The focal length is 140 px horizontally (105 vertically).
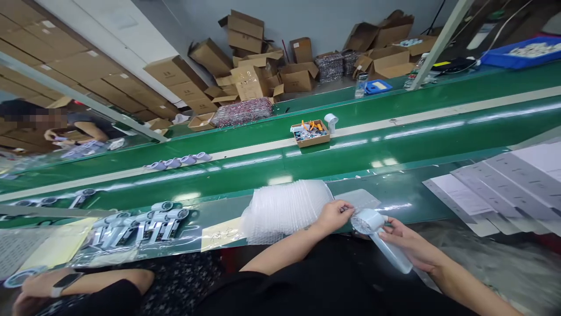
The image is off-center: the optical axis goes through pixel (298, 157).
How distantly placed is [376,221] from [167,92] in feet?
12.865

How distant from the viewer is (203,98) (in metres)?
2.589

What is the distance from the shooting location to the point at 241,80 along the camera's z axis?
6.373 feet

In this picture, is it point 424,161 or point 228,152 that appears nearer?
point 424,161

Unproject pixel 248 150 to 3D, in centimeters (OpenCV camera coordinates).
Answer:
(-32.3, -6.1, 88.5)

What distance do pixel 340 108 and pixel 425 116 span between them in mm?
584

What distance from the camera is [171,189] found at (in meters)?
0.921

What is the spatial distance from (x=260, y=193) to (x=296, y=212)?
19.4cm

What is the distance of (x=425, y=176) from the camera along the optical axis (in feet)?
1.975

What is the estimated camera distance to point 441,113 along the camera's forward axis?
79.2cm

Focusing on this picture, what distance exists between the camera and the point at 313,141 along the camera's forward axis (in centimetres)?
77.5

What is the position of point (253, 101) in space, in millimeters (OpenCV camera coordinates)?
(-384, -619, 1146)

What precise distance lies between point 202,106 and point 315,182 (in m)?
3.311

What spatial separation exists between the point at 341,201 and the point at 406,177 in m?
0.426

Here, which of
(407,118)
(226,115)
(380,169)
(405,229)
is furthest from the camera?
(226,115)

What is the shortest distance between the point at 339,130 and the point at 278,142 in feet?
1.329

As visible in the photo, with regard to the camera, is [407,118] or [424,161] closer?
[424,161]

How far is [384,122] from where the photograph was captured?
83.8 centimetres

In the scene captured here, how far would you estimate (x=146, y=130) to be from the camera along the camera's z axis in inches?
42.81

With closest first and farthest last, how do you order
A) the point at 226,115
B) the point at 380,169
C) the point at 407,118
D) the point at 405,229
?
the point at 405,229, the point at 380,169, the point at 407,118, the point at 226,115

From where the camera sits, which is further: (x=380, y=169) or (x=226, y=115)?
(x=226, y=115)

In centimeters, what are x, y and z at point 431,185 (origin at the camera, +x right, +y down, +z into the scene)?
(52.7, 14.5, 54.8)

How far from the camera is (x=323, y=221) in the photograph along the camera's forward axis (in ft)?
1.128
